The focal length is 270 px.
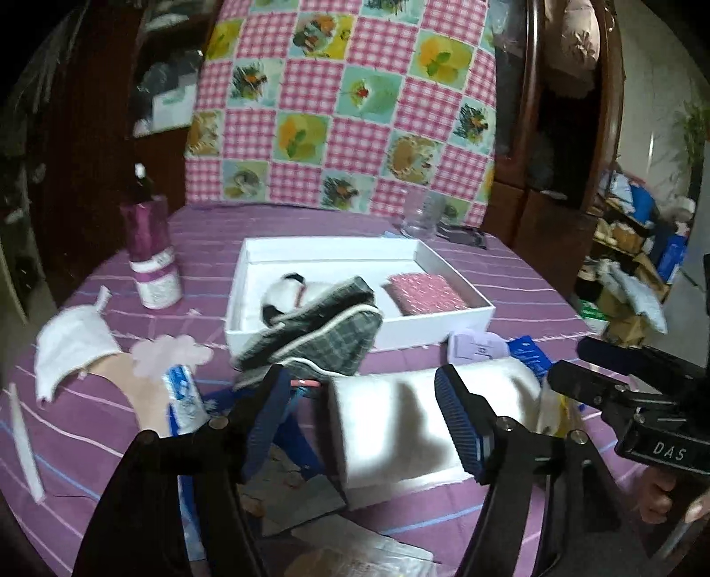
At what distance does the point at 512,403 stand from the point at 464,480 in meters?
0.065

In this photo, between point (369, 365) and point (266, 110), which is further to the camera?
point (266, 110)

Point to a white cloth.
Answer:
[71, 342]

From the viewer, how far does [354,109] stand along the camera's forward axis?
0.461 metres

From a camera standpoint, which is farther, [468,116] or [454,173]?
[454,173]

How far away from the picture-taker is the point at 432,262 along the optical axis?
0.388 meters

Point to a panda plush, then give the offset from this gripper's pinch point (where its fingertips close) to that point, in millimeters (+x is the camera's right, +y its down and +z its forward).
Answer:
(284,293), offset (-74, -39, 128)

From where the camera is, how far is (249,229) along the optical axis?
48.8 cm

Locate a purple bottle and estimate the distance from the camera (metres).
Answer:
[151,249], 0.217 metres

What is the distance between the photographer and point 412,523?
0.125 meters

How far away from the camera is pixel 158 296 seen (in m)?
0.242

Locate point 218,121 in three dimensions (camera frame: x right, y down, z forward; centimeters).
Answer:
(-32.4, -39.9, 45.8)

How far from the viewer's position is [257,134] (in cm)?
49.1

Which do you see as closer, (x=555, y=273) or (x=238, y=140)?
(x=238, y=140)

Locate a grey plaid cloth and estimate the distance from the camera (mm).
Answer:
(320,337), 151 mm

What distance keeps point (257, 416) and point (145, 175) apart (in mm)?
272

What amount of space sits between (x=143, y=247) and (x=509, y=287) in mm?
515

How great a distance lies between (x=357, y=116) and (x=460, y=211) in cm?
34.2

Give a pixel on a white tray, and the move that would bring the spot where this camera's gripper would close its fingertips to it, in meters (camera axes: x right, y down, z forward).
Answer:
[331, 247], offset (-0.043, -0.109, 0.259)

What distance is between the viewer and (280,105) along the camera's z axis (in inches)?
17.79

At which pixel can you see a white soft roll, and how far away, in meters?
[400,426], 0.129 meters

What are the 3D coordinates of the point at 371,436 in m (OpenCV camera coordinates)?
(0.005, 0.069, 0.124)

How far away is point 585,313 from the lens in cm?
82.9
